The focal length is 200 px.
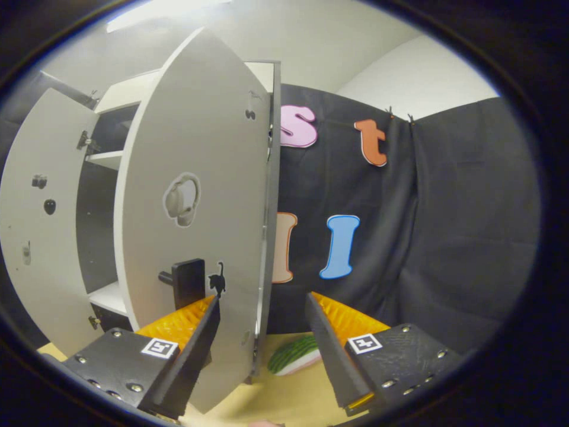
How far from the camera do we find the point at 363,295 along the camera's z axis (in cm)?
84.1

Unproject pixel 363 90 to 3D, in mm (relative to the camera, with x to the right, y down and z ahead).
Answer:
(852, -1386, 1407)

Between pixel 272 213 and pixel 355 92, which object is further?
pixel 355 92

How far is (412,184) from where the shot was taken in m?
0.849

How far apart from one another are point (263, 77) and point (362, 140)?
24.49 inches

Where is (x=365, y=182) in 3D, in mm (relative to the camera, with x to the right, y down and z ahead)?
(378, -158, 809)

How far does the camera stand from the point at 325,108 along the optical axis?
0.767 meters

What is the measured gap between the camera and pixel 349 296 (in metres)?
0.824

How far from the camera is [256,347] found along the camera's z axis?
331mm

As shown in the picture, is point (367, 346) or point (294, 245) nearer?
point (367, 346)

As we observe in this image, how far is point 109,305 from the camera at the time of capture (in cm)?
29.6

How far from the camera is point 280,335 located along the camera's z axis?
790mm

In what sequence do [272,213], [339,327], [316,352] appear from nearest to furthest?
[339,327]
[272,213]
[316,352]

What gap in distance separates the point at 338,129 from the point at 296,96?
263 millimetres

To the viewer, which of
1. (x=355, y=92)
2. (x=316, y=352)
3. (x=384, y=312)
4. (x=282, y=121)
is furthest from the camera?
(x=355, y=92)

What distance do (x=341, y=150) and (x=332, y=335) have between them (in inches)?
32.91

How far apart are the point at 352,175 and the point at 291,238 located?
0.415 m

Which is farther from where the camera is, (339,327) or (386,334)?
(339,327)

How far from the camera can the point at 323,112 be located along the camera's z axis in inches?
30.05

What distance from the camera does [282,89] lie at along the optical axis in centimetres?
71.3

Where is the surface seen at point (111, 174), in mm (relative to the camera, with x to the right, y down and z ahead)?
(-542, -152, 405)

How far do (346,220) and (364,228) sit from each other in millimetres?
110

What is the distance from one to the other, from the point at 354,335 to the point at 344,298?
87.7cm
